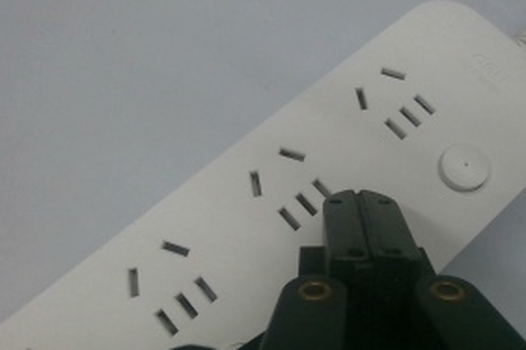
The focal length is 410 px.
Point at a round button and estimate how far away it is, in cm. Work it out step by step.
Position in the image: (463, 168)
Endpoints: (439, 167), (489, 167)
Size in the image = 489 - 439 = 50 px
Real size ~ 1.5 cm
Distance = focal length * real size / size in the image = 410 * 1.5 / 50 = 12.3 cm
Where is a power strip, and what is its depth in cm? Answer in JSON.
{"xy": [226, 229], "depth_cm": 11.1}
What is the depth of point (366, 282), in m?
0.075
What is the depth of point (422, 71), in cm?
12.7
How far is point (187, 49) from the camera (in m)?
0.165
